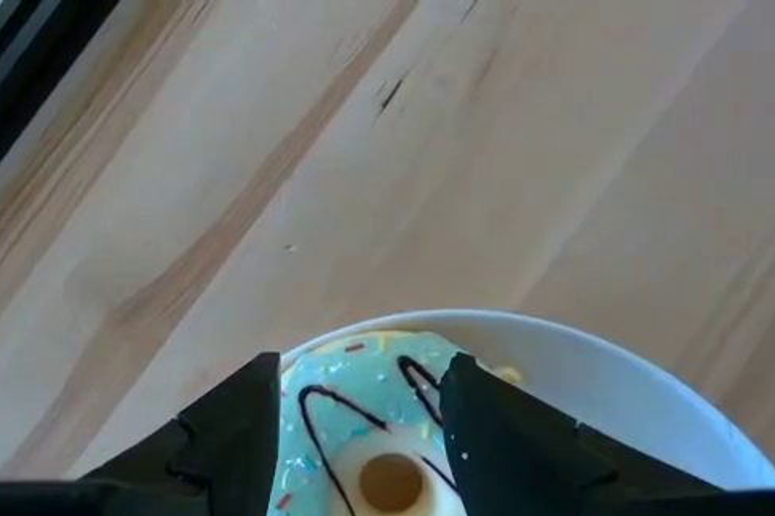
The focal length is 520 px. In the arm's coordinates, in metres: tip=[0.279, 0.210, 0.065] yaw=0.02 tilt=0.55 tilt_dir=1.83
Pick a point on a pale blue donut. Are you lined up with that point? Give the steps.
Pale blue donut: pixel (369, 478)
Going straight down, the gripper lands at: (370, 382)
Error right in the image ≈ -0.001 m
Error up in the image ≈ -0.020 m
Image right, in the arm's axes = (cos(yaw), sin(yaw)) = (cos(0.02), sin(0.02)) = (1.000, 0.020)
Image up, in the arm's axes = (-sin(yaw), cos(yaw)) = (-0.020, 1.000)
Move = error right * image right + error up * image up = -0.001 * (1.000, 0.020) + (-0.020) * (-0.020, 1.000) = (-0.001, -0.020) m
New position = tip + move = (0.279, 0.210) + (-0.001, -0.020) = (0.278, 0.190) m
Length of the move = sqrt((-0.001)^2 + (-0.020)^2) = 0.02002 m
Lined up (within 0.02 m)? 0.02002 >= 0.02, so no
